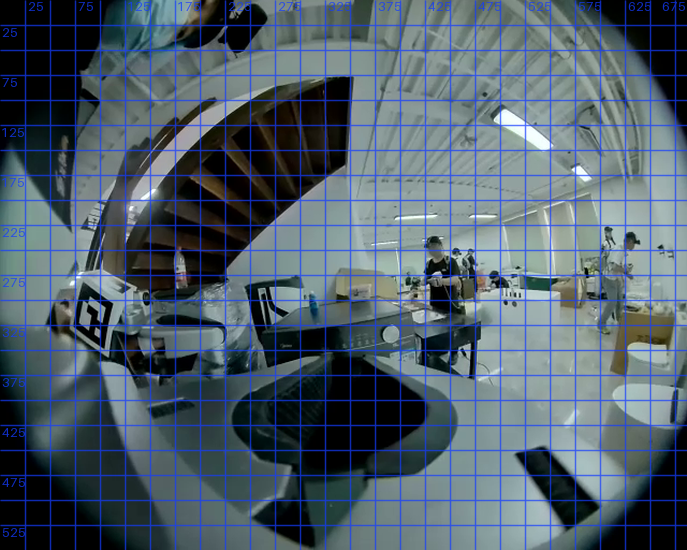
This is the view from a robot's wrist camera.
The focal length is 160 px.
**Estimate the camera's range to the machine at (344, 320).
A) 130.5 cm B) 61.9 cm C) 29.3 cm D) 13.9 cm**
B

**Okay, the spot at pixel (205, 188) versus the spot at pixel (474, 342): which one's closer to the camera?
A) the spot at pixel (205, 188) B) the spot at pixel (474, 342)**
A

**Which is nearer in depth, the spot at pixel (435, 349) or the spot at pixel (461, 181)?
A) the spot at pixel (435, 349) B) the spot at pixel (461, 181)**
A

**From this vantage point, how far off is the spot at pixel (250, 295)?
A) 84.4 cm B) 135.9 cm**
B

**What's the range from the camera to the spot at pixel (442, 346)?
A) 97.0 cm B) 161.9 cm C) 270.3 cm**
A

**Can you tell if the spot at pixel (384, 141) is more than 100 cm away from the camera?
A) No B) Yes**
B

